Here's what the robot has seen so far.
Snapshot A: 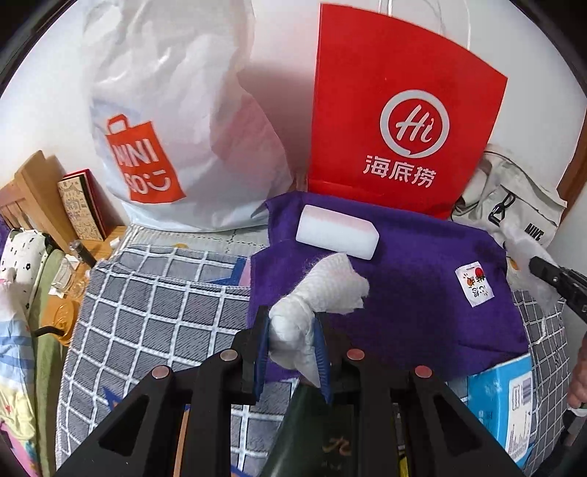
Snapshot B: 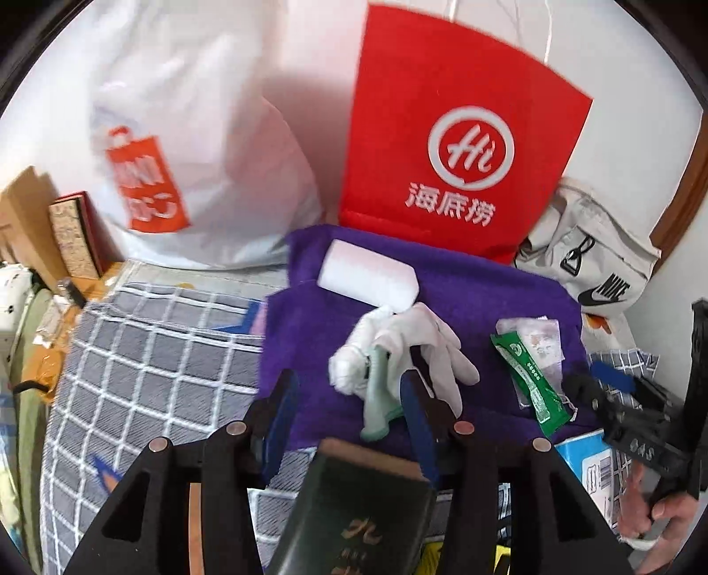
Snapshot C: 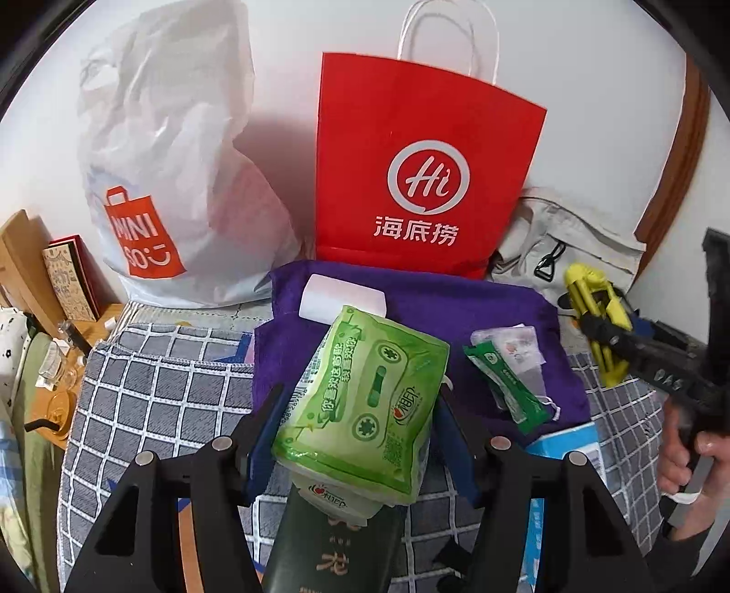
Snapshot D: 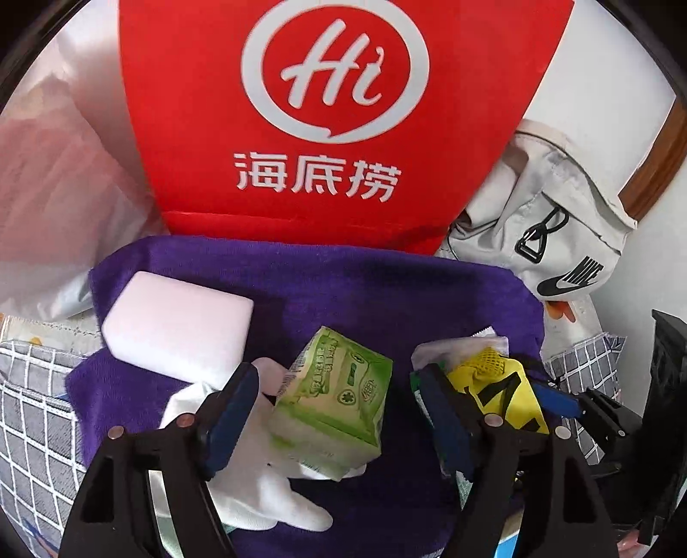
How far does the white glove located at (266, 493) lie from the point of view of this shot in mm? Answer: 91 millimetres
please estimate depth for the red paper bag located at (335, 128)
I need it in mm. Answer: 114 millimetres
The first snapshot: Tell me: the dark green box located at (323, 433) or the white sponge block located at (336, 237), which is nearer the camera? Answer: The dark green box
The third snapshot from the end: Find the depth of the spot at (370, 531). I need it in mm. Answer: 110 millimetres
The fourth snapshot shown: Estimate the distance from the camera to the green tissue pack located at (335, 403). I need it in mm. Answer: 119 millimetres
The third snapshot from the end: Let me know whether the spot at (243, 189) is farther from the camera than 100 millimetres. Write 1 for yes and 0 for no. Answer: 1
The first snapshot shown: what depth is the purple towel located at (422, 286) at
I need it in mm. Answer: 245 millimetres
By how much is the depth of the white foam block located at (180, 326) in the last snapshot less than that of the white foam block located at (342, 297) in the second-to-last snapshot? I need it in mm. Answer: 148 millimetres
